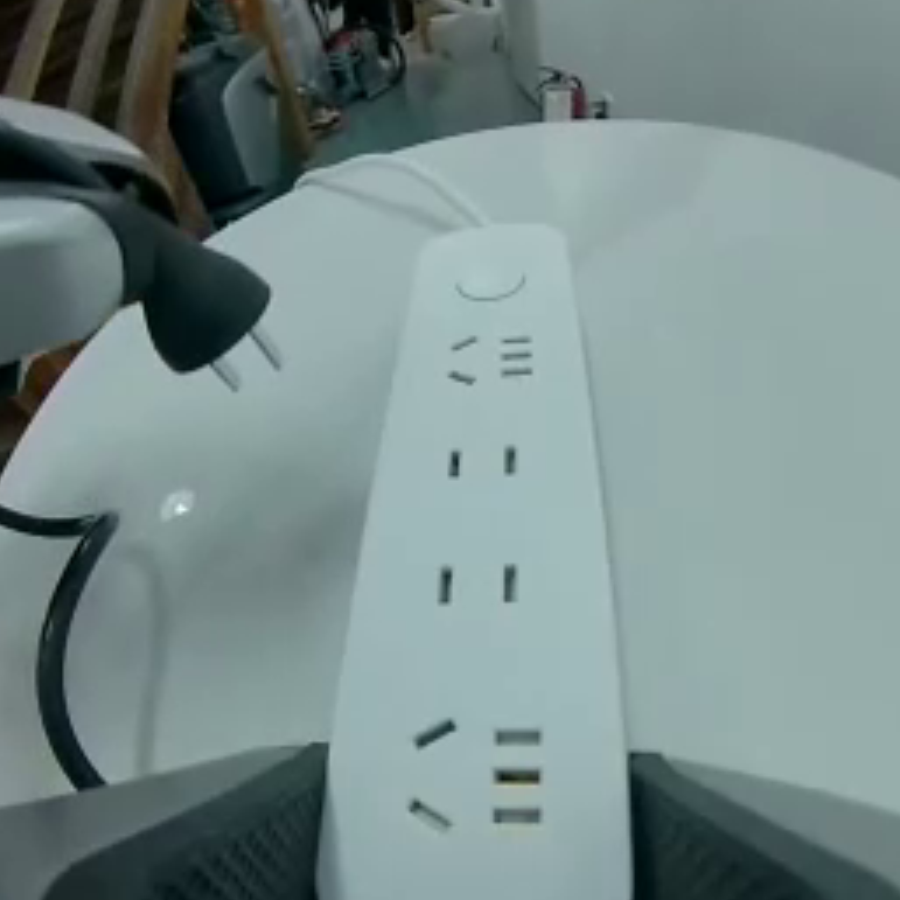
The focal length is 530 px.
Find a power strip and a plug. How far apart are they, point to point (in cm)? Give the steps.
Power strip: at (481, 555), depth: about 10.2 cm
Plug: at (201, 302), depth: about 9.2 cm
Offset across the image: about 7.4 cm
Depth offset = 10.2 - 9.2 = 1.0 cm
Straight-line distance = sqrt(offset across the image^2 + depth offset^2) = sqrt(7.4^2 + 1.0^2) = 7.5 cm
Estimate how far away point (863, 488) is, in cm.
14.4
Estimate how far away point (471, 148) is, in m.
0.293
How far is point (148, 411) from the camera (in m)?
0.190
